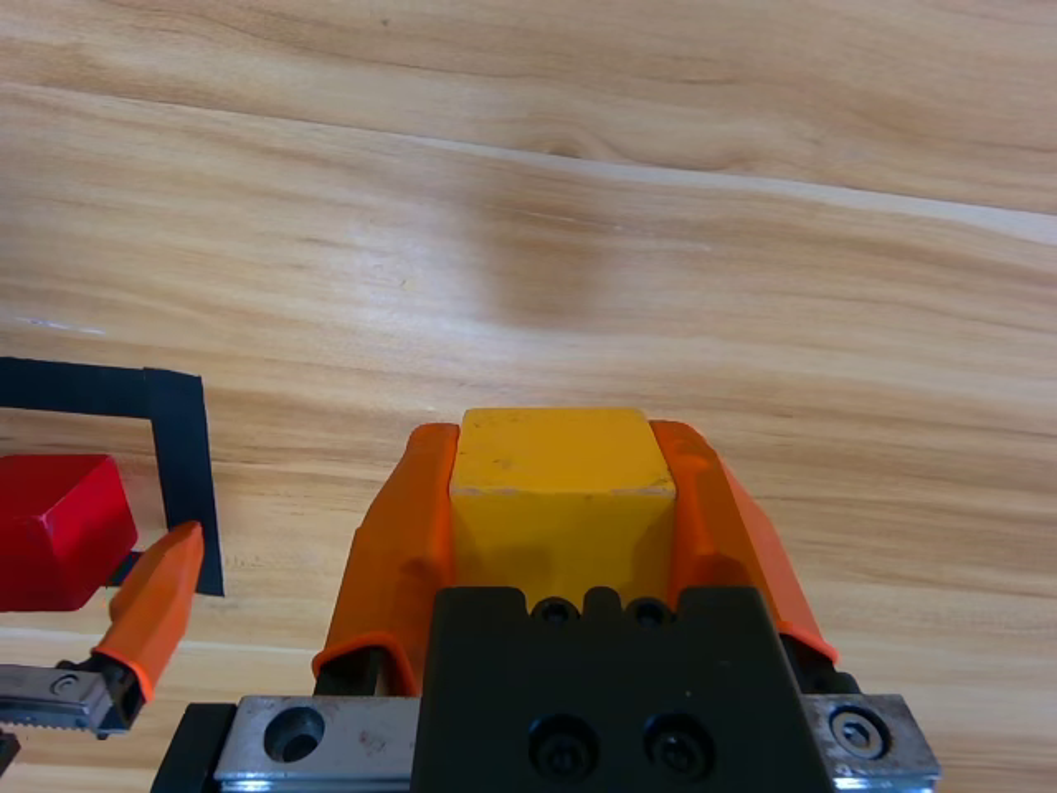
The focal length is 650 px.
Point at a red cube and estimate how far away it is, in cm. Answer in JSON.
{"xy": [68, 527], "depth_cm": 21.3}
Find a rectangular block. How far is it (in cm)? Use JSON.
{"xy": [564, 491], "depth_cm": 11.0}
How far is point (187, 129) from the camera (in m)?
0.191
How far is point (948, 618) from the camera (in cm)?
28.8
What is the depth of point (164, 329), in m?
0.218
